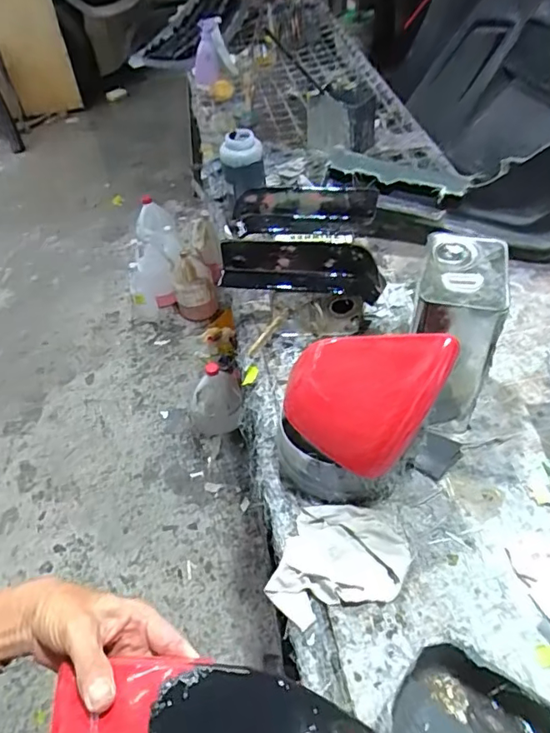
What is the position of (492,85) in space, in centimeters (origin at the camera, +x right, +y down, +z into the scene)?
(81.3, -105.3, 197.8)

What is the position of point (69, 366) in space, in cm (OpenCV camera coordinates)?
(-76.4, 0.2, 196.6)

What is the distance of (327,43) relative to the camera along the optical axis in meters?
1.881

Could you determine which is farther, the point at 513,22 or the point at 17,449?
the point at 513,22

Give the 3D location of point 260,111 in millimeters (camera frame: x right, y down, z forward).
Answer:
(-42, -728, 1506)

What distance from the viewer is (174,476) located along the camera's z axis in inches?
62.19

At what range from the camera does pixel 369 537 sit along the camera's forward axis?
25.97 inches

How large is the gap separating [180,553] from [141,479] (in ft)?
0.892

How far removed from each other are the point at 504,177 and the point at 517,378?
1.300 feet

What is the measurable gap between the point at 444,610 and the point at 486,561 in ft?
0.279

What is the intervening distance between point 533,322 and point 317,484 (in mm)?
519

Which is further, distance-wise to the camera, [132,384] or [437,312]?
[132,384]

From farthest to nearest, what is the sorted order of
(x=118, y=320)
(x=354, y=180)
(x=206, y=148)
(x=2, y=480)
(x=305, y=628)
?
(x=118, y=320)
(x=2, y=480)
(x=206, y=148)
(x=354, y=180)
(x=305, y=628)

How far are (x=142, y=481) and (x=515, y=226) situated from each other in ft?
3.952

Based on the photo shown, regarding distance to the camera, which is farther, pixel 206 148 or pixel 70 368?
pixel 70 368

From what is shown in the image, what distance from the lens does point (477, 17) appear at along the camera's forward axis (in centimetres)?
204.8

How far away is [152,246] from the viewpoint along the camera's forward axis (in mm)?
2051

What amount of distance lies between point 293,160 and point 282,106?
0.311 metres

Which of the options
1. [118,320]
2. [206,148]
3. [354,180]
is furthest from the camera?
[118,320]

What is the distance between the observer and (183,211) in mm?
2535

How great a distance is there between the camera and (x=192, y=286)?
1.891m

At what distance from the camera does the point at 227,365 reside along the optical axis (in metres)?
1.823

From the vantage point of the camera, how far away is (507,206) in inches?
39.91
